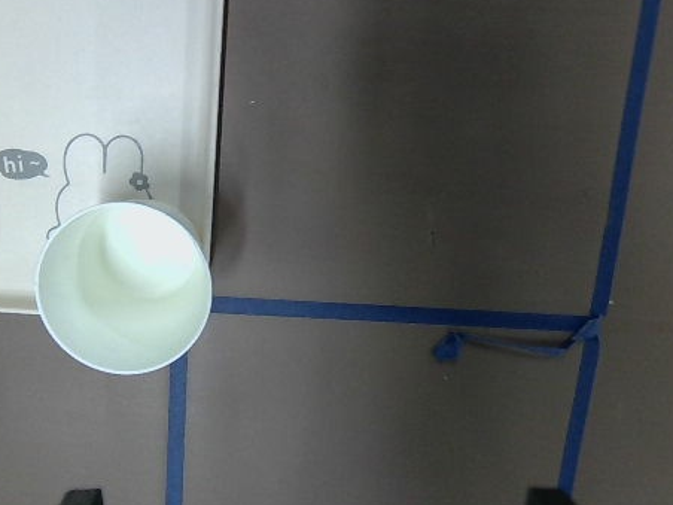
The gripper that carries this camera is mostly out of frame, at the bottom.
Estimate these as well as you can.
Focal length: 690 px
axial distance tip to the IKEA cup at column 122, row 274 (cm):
23
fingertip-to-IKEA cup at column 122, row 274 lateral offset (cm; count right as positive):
-9
